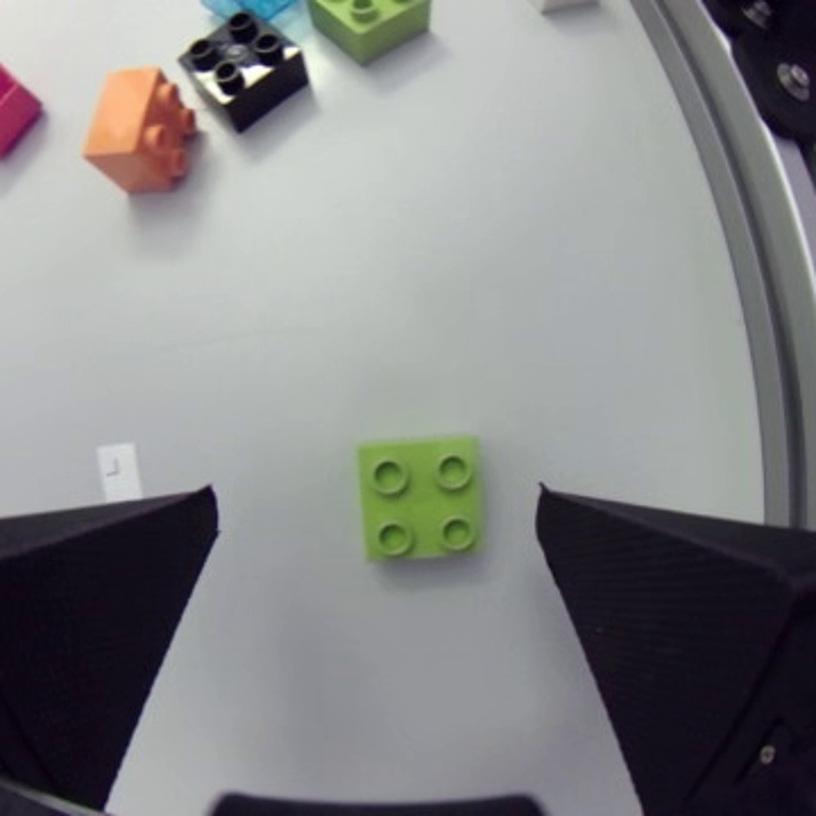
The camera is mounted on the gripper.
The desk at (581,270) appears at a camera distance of 15.0 centimeters.
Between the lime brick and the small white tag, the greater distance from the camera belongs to the small white tag.
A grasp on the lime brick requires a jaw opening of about 3.1 centimeters.
